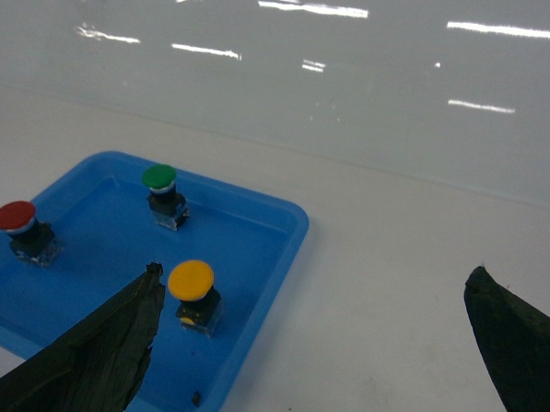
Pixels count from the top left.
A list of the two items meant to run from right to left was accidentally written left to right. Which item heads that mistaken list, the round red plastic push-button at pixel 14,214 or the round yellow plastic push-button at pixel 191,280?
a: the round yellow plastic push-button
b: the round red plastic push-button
b
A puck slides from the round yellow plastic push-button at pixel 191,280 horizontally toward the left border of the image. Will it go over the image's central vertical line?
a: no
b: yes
a
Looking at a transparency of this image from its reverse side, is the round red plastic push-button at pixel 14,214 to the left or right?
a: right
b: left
a
